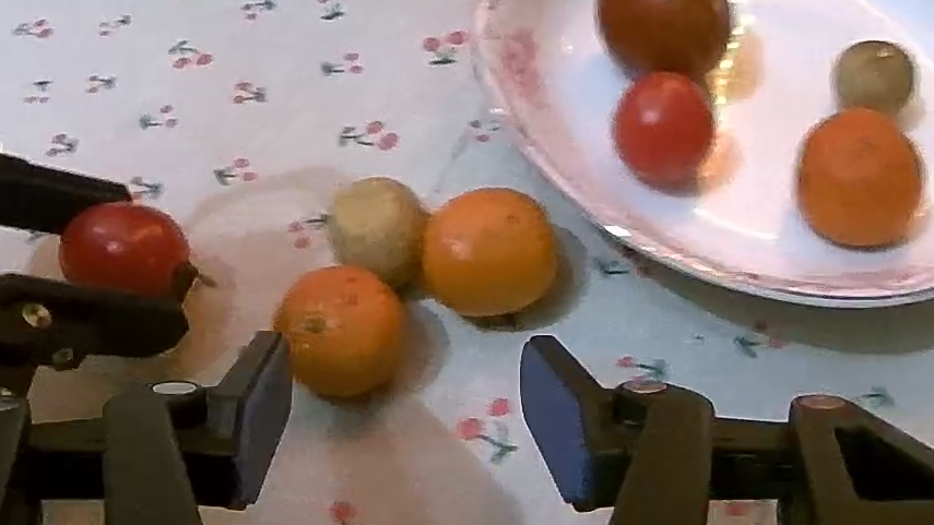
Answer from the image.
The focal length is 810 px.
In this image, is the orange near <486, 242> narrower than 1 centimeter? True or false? false
